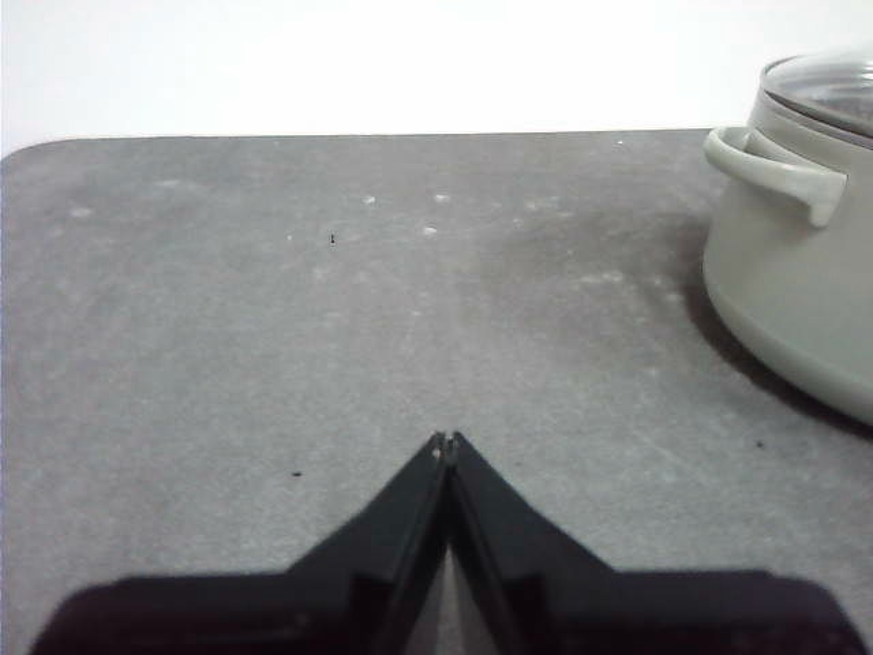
From the spot where the gripper fingertips meet, where is the lid? I want three numbers in cm, along the camera axes x right, y down, z forward.

(24.1, -17.0, 25.1)

